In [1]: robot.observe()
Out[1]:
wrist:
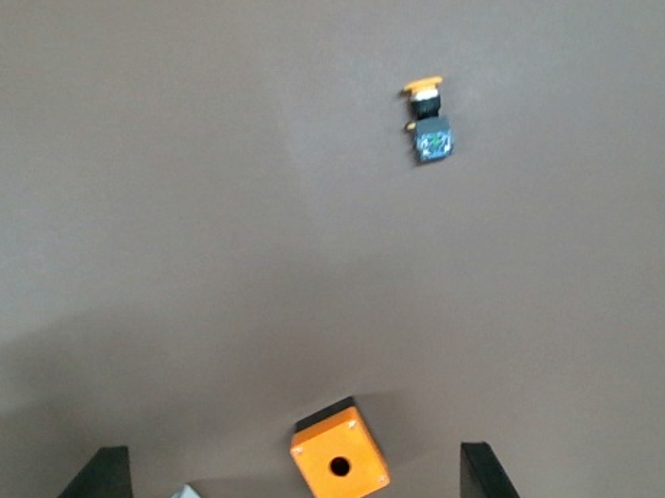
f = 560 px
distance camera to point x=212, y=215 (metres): 0.59
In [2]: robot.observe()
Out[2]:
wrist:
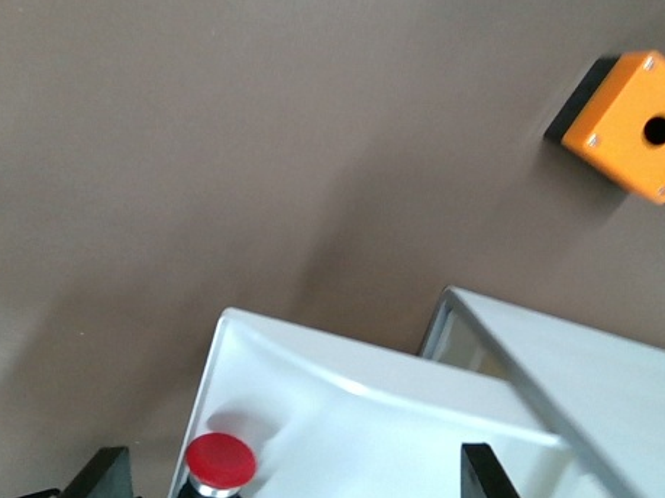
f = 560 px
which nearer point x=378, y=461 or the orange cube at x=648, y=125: point x=378, y=461
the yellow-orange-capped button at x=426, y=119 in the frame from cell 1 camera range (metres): 0.54
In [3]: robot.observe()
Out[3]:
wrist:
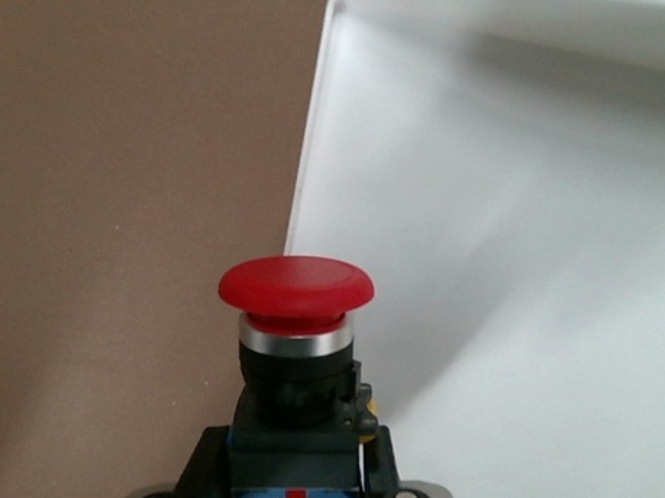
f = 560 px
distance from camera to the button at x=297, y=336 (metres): 0.14
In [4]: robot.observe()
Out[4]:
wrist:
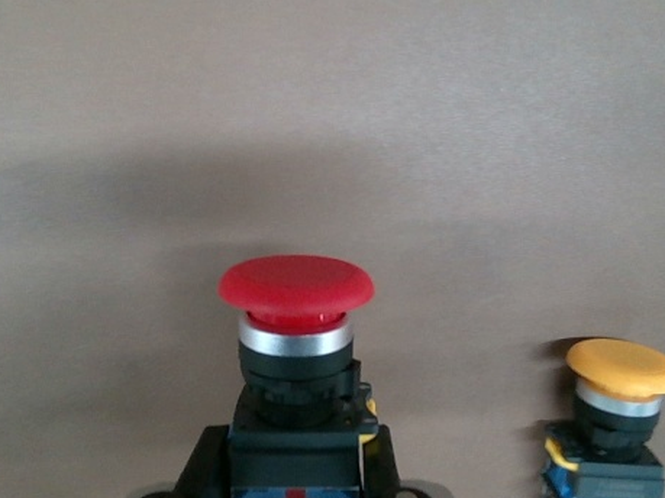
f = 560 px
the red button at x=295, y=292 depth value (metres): 0.14
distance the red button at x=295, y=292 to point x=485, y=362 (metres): 0.12
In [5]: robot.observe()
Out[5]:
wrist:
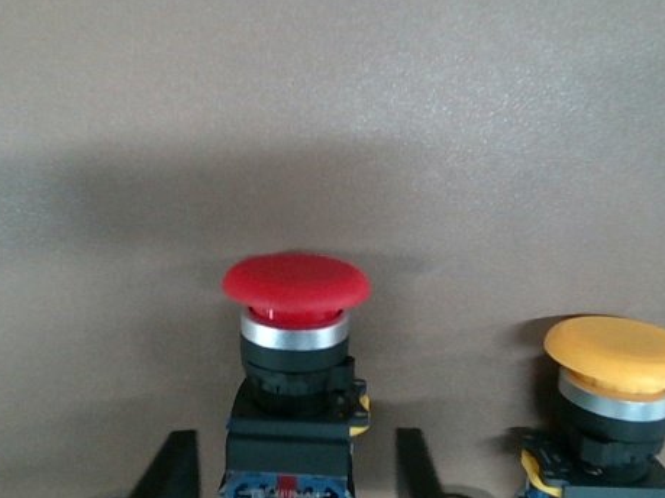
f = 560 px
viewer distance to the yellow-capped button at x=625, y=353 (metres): 0.15
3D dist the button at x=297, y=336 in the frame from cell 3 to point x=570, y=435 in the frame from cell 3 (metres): 0.15
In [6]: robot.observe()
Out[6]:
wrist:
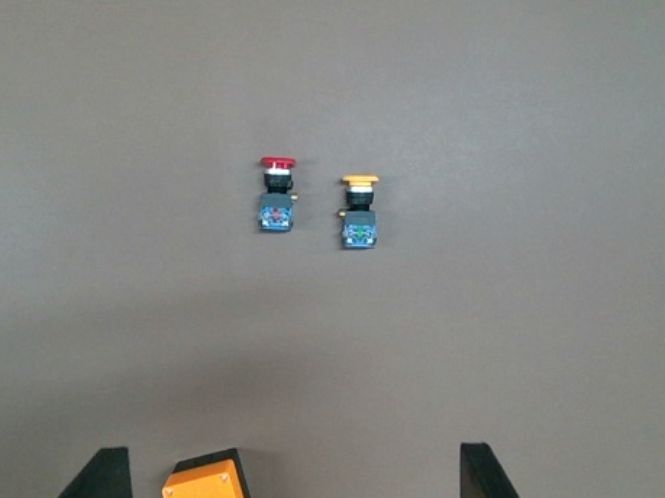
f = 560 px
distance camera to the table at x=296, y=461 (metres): 0.64
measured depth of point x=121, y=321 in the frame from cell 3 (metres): 0.34
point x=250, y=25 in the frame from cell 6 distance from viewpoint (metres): 0.61
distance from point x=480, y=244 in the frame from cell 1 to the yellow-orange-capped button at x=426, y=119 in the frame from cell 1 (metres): 0.14
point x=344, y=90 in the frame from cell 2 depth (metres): 0.41
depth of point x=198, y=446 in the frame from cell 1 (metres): 0.62
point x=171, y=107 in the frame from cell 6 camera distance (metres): 0.61
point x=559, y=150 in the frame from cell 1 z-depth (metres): 0.57
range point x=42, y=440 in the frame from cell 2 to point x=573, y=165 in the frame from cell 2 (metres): 0.49
